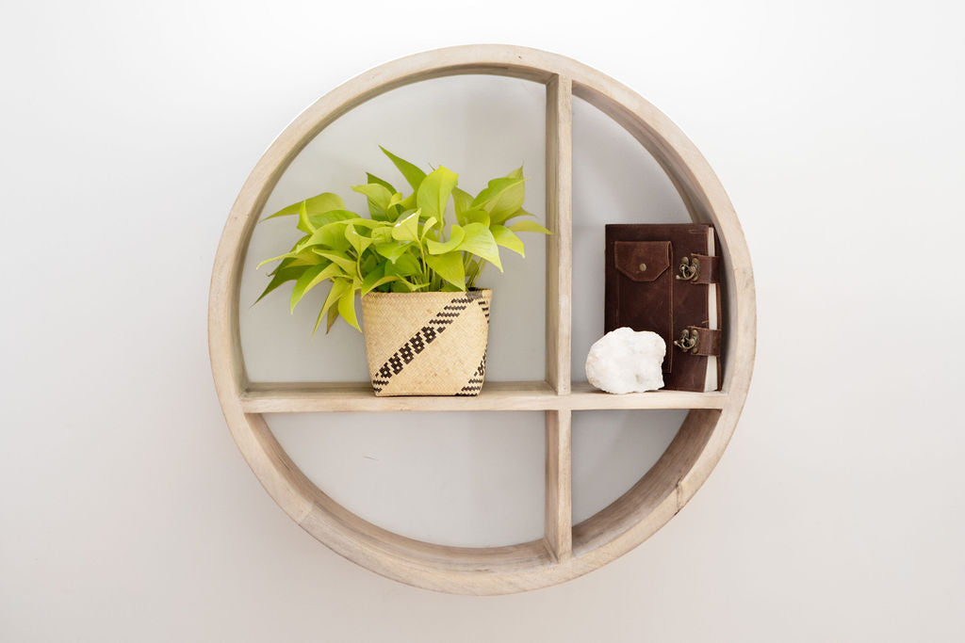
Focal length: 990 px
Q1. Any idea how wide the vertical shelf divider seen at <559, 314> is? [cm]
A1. ~2.6 cm.

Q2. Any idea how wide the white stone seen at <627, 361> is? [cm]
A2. ~9.0 cm.

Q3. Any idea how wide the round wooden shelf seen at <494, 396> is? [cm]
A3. ~60.5 cm.

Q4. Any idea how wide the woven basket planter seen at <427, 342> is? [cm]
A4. ~13.3 cm.

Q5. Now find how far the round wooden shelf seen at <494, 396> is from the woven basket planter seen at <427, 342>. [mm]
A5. ~98 mm.

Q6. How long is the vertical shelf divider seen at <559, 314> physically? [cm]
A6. ~54.3 cm.

